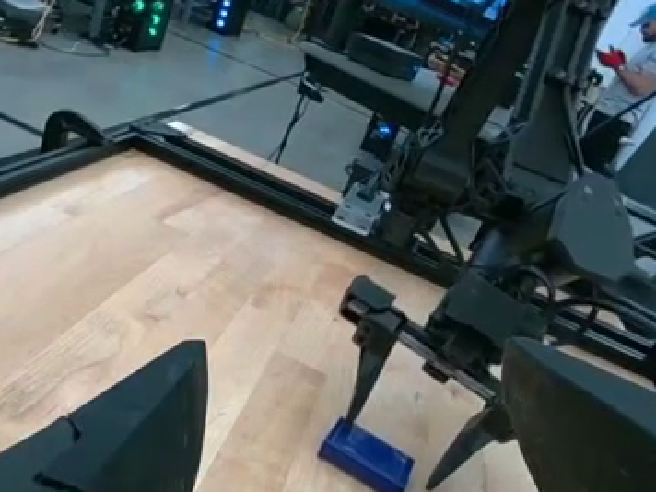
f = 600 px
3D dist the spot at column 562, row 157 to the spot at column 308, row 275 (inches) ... 11
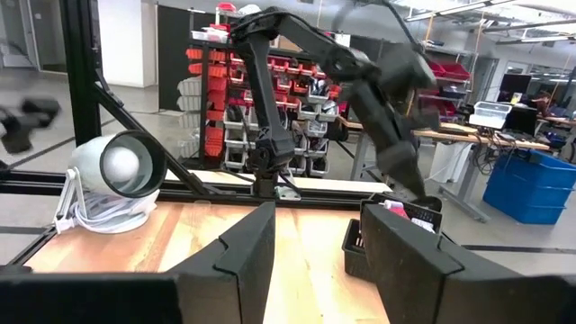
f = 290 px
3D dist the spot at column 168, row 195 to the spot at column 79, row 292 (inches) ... 25
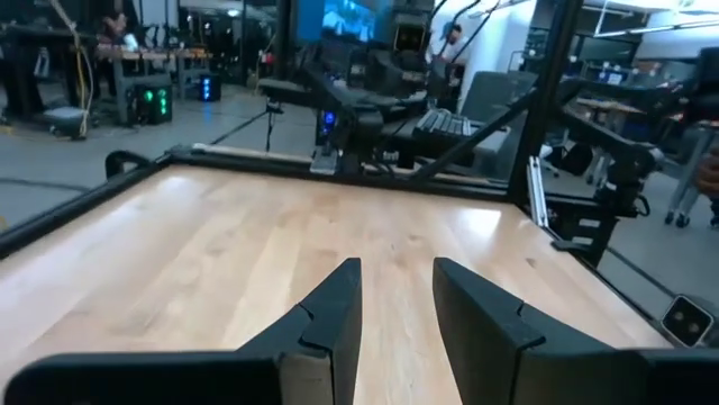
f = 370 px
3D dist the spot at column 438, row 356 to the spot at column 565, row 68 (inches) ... 24
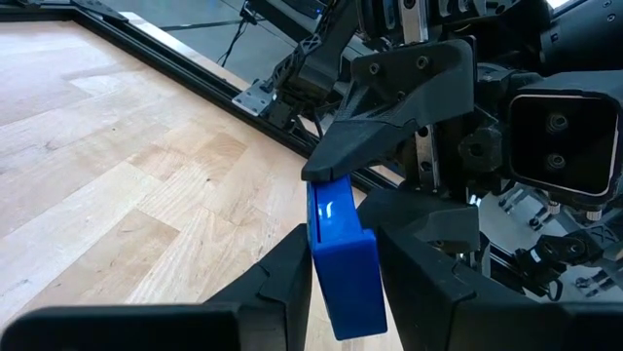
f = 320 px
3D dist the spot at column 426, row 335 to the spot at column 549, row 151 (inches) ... 5
